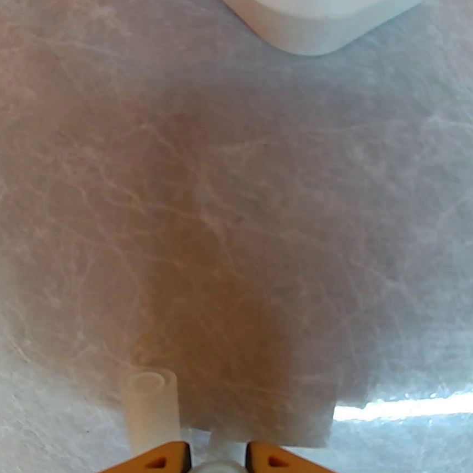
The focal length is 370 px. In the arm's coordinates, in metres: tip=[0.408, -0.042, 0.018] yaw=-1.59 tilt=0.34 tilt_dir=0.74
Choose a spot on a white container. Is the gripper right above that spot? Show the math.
White container: at (311, 14)
Where the gripper would land: (195, 420)
Gap right in the picture ≈ 0.025 m
Gap up in the picture ≈ 0.097 m
Picture right, in the arm's axes = (cos(yaw), sin(yaw)) = (cos(-1.59), sin(-1.59)) = (-0.019, -1.000)
Picture up, in the arm's axes = (-sin(yaw), cos(yaw)) = (1.000, -0.019)
Move = gap right · picture right + gap up · picture up = 0.025 · (-0.019, -1.000) + 0.097 · (1.000, -0.019) = (0.097, -0.027) m
Goal = tip + move = (0.408, -0.042) + (0.097, -0.027) = (0.505, -0.069) m
Length of the move = √(0.097² + (-0.027)²) = 0.101 m
Lined up (within 0.02 m)? 0.101 ≥ 0.02, so no
